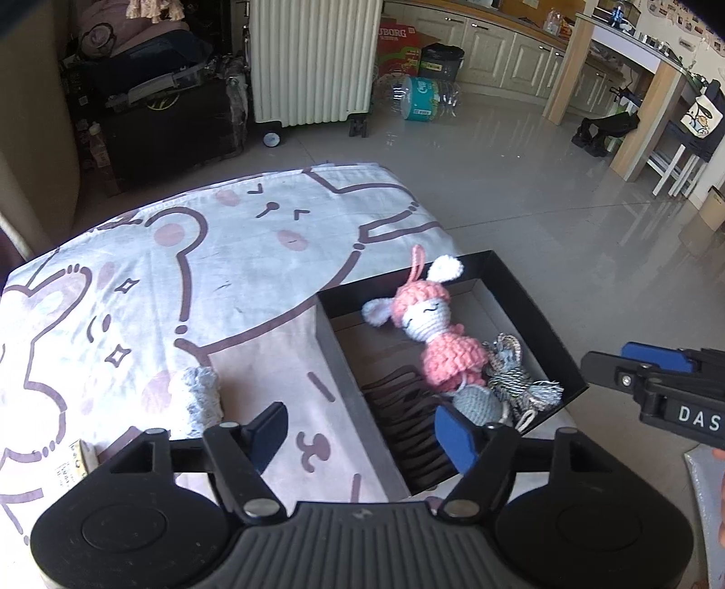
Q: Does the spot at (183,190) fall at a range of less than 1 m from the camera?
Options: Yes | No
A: Yes
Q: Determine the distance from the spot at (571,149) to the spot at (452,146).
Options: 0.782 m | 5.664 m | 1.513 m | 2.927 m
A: 0.782 m
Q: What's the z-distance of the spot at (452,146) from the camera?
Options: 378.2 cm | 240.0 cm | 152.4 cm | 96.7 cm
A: 96.7 cm
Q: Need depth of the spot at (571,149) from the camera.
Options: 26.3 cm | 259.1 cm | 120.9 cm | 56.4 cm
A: 120.9 cm
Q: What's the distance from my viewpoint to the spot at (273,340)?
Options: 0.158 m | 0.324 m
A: 0.324 m
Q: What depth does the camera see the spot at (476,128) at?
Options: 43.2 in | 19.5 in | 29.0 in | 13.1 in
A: 43.2 in
